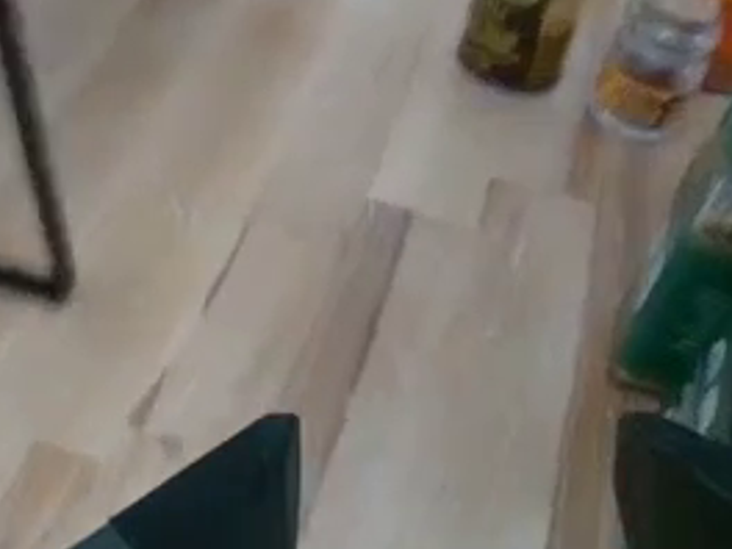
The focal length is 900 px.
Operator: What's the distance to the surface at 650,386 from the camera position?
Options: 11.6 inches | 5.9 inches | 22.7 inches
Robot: 11.6 inches
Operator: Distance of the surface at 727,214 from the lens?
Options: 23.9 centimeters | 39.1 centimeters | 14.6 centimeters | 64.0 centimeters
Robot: 23.9 centimeters
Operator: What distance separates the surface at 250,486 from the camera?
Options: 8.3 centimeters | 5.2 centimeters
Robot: 8.3 centimeters
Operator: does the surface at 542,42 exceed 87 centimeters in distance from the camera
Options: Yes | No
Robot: No
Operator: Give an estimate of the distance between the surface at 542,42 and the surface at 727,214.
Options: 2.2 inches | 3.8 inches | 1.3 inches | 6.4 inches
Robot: 6.4 inches
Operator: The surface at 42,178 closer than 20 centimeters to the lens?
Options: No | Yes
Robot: No
